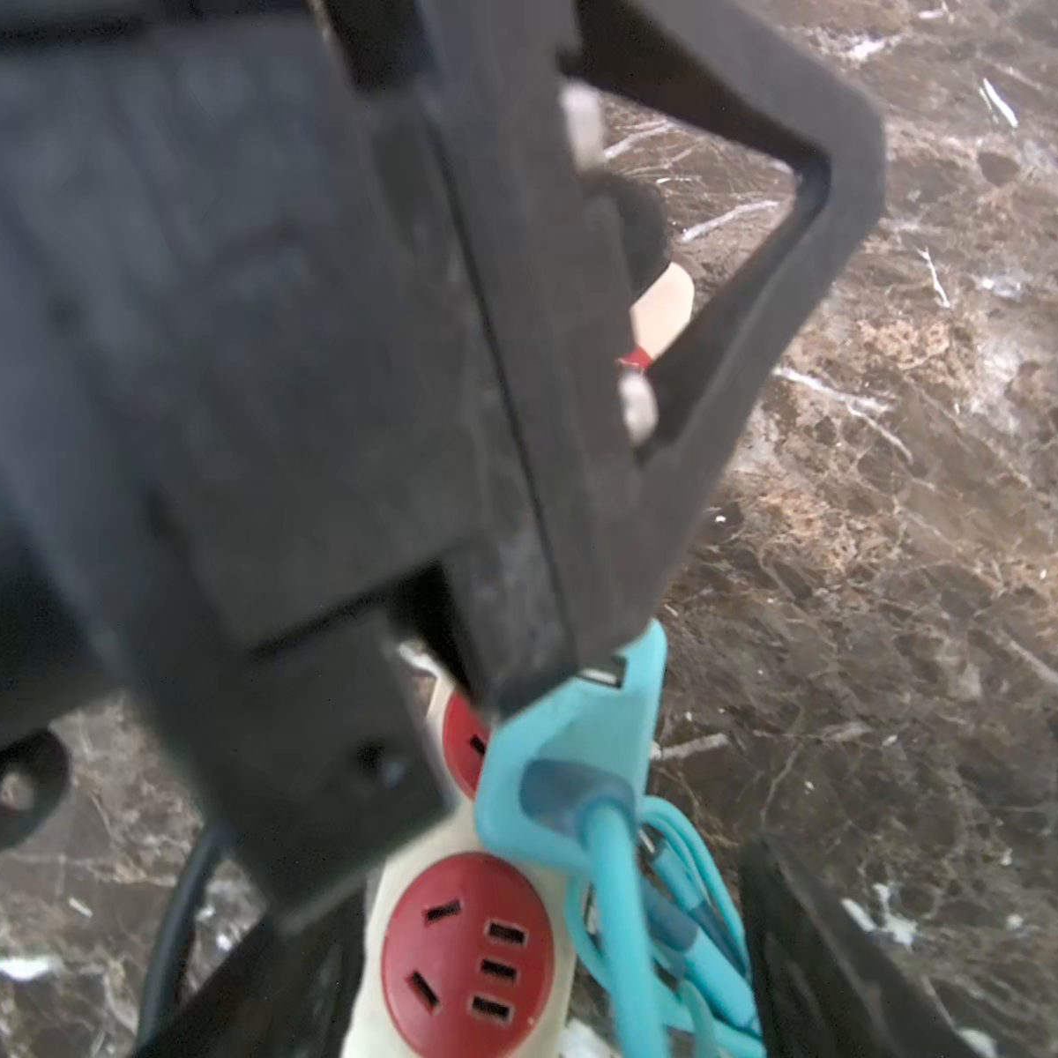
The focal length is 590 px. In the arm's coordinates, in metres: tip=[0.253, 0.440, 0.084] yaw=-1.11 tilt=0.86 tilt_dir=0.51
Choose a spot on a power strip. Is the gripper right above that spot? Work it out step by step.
Power strip: at (472, 944)
Spot straight below the gripper: (569, 834)
Gap right in the image ≈ -0.020 m
Gap up in the image ≈ -0.018 m
Image right, in the arm's axes = (cos(yaw), sin(yaw)) = (cos(-1.11), sin(-1.11)) = (0.445, -0.896)
Image up, in the arm's axes = (-sin(yaw), cos(yaw)) = (0.896, 0.445)
Move = gap right × image right + gap up × image up = -0.020 × (0.445, -0.896) + (-0.018) × (0.896, 0.445) = (-0.025, 0.010) m
New position = tip + move = (0.253, 0.440) + (-0.025, 0.010) = (0.228, 0.450) m
Distance to move = √((-0.025)² + 0.010²) = 0.027 m
Lined up (within 0.02 m)? 0.027 ≥ 0.02, so no
